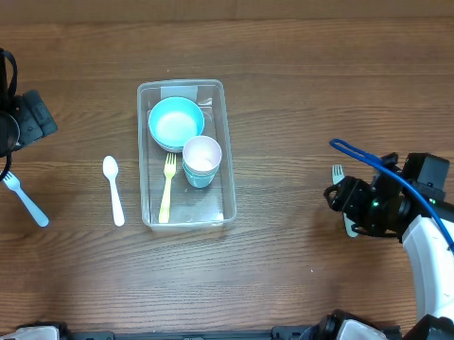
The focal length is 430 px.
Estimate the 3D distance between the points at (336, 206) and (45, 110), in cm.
52.1
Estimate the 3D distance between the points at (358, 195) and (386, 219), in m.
0.077
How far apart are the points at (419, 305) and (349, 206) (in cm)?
27.0
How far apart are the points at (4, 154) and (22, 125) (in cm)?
4.8
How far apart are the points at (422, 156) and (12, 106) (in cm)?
61.3
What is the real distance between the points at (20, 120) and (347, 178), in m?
0.557
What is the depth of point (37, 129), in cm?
60.9
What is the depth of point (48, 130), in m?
0.632
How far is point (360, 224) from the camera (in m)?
0.764
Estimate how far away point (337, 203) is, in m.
0.773
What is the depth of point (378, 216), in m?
0.702
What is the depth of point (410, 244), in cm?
56.9
